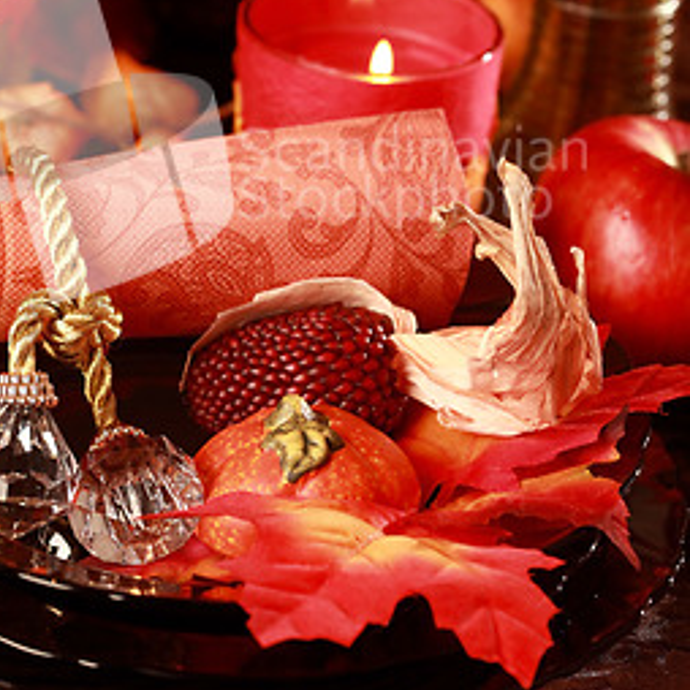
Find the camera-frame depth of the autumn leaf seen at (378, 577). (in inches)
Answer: Depth: 20 in.
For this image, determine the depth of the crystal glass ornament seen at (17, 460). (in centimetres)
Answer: I'd say 53 cm.
